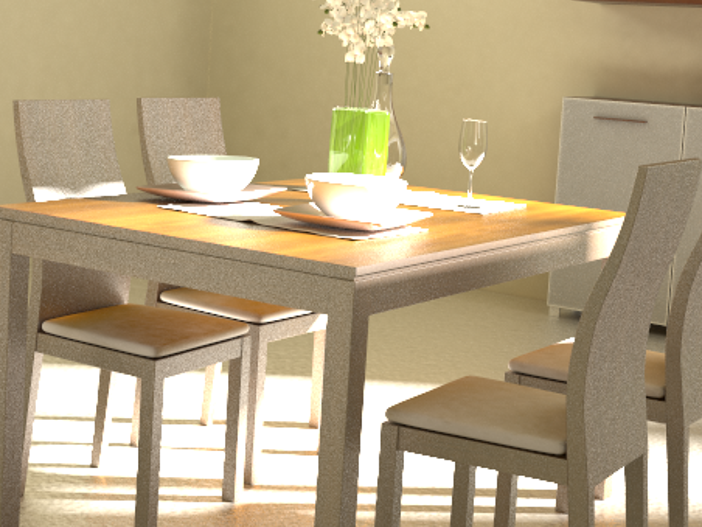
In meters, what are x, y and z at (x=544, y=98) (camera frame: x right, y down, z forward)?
(0.94, -0.80, 6.70)

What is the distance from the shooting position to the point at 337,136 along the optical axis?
3508mm

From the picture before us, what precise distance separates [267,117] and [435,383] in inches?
117

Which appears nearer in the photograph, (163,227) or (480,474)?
(163,227)

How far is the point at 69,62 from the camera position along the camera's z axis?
22.6 ft

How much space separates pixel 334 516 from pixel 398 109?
465 centimetres

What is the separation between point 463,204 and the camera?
3728 mm

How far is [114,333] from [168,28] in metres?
4.40

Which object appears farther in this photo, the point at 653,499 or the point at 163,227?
the point at 653,499

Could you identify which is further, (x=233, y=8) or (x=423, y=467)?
(x=233, y=8)

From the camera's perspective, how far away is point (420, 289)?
9.30 ft

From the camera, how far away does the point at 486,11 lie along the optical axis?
6814mm

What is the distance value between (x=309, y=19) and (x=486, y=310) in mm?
1982

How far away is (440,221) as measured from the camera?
336cm

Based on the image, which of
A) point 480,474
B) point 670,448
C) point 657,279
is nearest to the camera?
point 657,279

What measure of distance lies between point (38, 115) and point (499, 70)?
146 inches

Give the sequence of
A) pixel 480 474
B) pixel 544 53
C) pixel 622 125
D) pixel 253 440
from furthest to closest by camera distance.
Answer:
pixel 544 53 > pixel 622 125 > pixel 480 474 > pixel 253 440

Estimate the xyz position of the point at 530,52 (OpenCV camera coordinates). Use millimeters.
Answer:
(878, -1035, 6712)

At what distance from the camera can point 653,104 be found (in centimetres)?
604

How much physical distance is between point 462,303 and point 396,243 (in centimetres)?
369

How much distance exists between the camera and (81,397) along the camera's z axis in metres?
4.54

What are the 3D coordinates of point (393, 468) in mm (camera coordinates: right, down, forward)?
(87, 418, 2853)

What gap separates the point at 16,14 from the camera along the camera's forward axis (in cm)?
654
